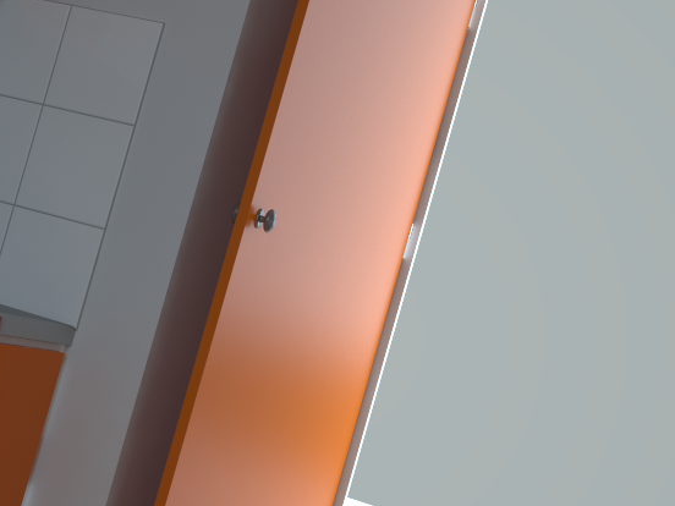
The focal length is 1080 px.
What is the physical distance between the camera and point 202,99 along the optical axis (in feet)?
6.09

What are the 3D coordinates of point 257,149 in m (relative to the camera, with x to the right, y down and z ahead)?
(-0.13, -0.17, 1.80)

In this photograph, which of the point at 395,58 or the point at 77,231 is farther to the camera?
the point at 395,58

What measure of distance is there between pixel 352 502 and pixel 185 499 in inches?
550

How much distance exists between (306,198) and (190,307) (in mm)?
293

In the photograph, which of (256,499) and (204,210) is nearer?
(204,210)

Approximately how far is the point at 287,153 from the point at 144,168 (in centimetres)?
25

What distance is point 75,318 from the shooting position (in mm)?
1846

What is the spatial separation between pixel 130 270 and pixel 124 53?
0.38 m

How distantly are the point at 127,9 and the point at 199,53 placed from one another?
0.17m

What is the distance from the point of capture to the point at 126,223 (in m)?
1.86

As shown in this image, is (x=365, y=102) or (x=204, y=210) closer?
(x=204, y=210)

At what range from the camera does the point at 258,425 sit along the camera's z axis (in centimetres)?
203

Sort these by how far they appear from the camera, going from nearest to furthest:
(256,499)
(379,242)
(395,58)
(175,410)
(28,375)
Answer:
(28,375) → (175,410) → (256,499) → (395,58) → (379,242)

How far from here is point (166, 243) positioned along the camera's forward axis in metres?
1.83

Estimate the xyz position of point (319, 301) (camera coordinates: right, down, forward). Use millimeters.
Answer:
(-36, 97, 2176)

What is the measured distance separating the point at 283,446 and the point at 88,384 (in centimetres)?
50

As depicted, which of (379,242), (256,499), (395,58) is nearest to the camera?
(256,499)

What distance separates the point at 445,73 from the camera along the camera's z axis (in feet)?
8.49

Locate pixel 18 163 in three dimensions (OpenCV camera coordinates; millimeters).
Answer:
(-569, -161, 1919)

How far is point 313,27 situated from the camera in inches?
73.2

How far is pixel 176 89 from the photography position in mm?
1871

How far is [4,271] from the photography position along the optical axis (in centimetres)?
189
